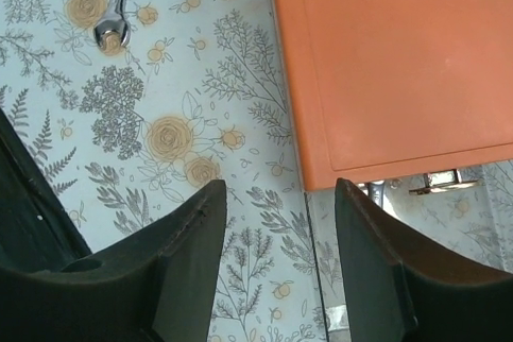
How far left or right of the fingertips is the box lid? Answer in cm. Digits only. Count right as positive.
7.5
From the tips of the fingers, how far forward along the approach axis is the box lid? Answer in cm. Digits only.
11.3
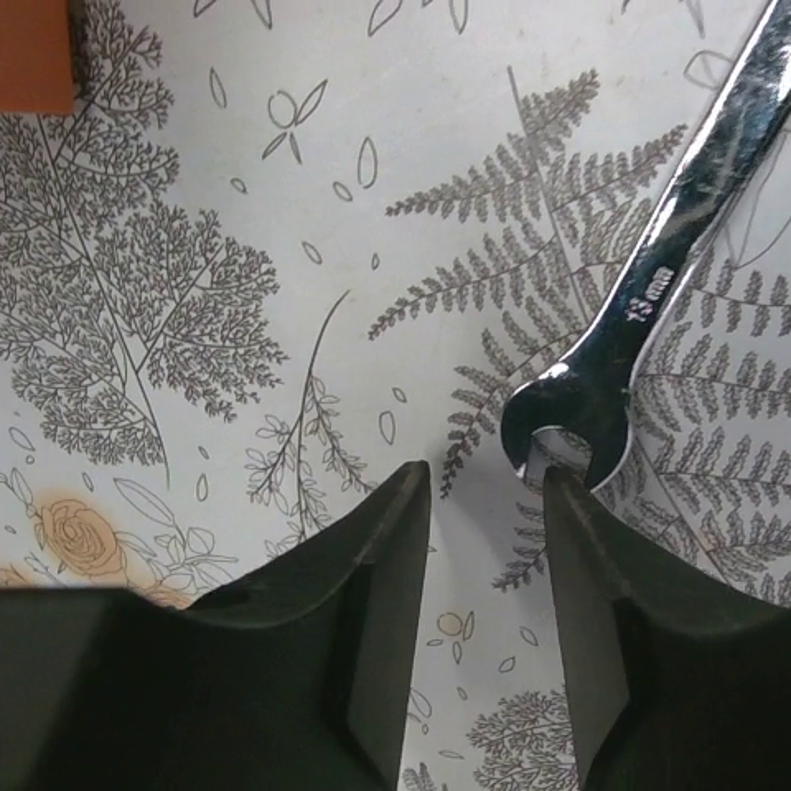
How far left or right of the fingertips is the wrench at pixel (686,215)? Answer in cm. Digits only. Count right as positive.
3.9
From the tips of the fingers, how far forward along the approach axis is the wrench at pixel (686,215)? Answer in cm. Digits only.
2.6
